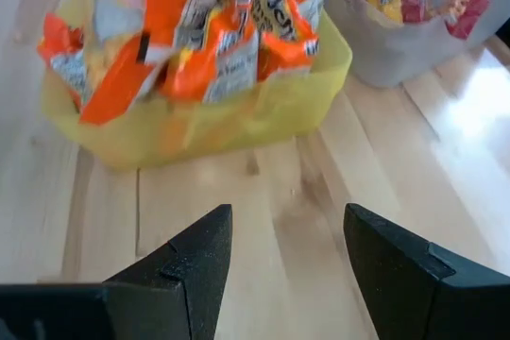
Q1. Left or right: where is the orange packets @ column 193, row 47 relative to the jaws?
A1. left

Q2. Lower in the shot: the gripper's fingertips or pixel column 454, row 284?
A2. pixel column 454, row 284

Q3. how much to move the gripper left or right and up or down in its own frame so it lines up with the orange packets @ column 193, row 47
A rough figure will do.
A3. left by 0.04 metres, up by 0.06 metres

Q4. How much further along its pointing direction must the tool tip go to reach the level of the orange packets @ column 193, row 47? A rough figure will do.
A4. 0.05 metres

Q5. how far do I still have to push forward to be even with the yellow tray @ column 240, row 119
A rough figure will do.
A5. 0.11 metres

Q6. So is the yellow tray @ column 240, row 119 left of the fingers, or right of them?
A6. left

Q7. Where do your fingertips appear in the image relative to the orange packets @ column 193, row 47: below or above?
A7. below

